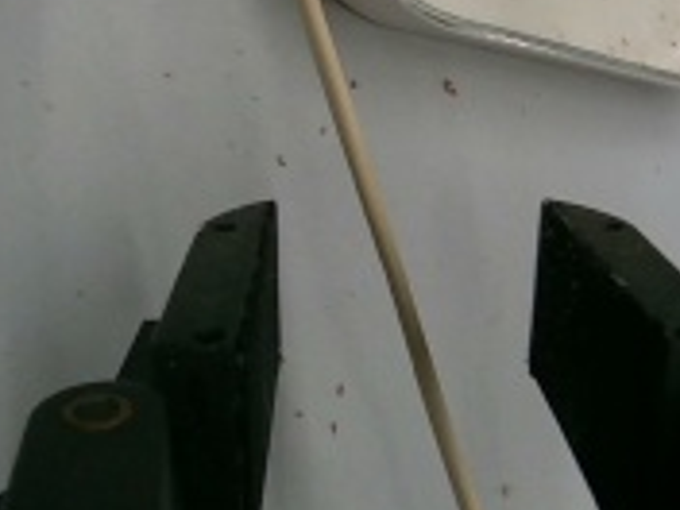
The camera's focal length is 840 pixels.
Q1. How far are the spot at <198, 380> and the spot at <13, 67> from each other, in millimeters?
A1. 67 mm

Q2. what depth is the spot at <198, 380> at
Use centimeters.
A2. 7.0 cm

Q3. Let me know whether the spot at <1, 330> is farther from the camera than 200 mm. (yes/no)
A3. No

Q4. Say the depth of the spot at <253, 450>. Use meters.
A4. 0.075 m

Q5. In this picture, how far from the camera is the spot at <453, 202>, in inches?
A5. 6.5 in

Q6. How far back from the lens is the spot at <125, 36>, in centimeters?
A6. 12.6 cm

